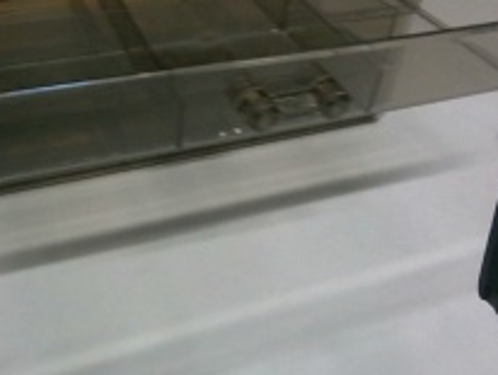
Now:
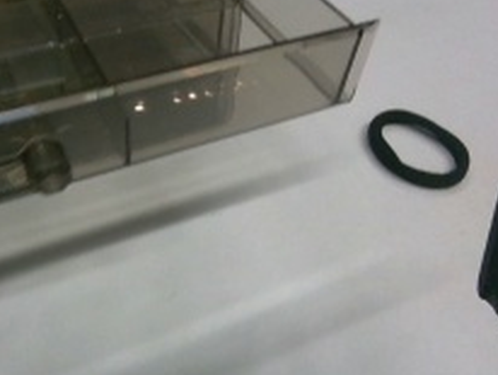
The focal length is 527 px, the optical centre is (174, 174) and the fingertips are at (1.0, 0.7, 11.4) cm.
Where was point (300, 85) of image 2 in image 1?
[481, 69]
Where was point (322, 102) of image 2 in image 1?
out of view
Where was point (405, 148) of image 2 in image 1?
out of view
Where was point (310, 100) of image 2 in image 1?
[492, 80]
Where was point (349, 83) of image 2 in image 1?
out of view
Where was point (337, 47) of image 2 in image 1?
out of view
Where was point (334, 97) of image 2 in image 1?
out of view
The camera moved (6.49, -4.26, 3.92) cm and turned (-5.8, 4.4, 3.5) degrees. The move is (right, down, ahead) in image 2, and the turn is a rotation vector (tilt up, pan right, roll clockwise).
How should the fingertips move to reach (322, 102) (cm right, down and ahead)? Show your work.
In image 1: out of view, so can't triangulate
Depth ≈ 17.3 cm
Right of the camera = (x - centre x) · depth / focal length = (322 - 174) · 17.3 / 527 = 4.9 cm
Down from the camera = (y - centre y) · depth / focal length = (102 - 174) · 17.3 / 527 = -2.4 cm
Offset = (right, down, depth) - fingertips = (4.9, -2.4, 17.3) - (1.0, 0.7, 11.4) = (3.9, -3.1, 5.9) cm
Between the fingers? no
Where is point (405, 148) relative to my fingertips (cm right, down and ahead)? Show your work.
In image 1: out of view, so can't triangulate
Depth ≈ 26.3 cm
Right of the camera = (x - centre x) · depth / focal length = (405 - 174) · 26.3 / 527 = 11.5 cm
Down from the camera = (y - centre y) · depth / focal length = (148 - 174) · 26.3 / 527 = -1.3 cm
Offset = (right, down, depth) - fingertips = (11.5, -1.3, 26.3) - (1.0, 0.7, 11.4) = (10.5, -2.0, 14.9) cm
Between the fingers? no
